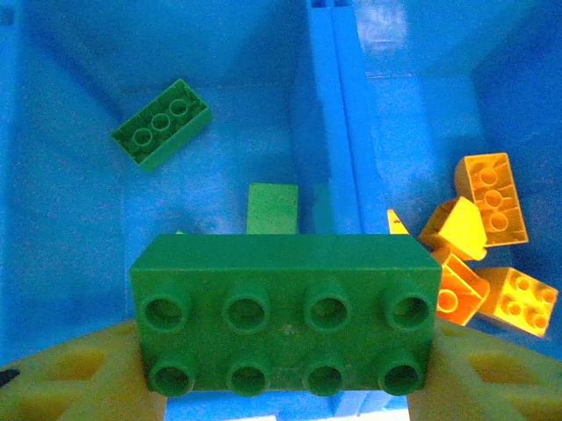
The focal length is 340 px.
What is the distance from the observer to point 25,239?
0.143m

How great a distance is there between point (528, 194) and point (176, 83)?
0.252 m

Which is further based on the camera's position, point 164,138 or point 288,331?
point 164,138

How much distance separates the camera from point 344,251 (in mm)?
74

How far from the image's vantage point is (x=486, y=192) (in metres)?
0.235

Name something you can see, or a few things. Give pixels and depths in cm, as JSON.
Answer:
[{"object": "green eight-stud plastic brick", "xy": [285, 289], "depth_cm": 6.9}]

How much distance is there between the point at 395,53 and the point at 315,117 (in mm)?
120

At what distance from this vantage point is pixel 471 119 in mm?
267

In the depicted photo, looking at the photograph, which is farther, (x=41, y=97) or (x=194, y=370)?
(x=41, y=97)

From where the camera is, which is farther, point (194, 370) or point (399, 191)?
point (399, 191)

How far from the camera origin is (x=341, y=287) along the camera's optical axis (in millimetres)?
68

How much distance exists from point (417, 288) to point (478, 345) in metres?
0.020

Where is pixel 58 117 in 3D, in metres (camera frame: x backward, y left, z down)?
(-0.175, 0.115, -0.048)

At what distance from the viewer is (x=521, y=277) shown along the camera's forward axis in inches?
7.97

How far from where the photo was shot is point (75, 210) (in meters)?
0.182

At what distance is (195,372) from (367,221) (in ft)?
0.293

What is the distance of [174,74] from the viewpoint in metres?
0.234

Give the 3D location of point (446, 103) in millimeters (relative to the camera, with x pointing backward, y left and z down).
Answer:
(-268, -131, -84)
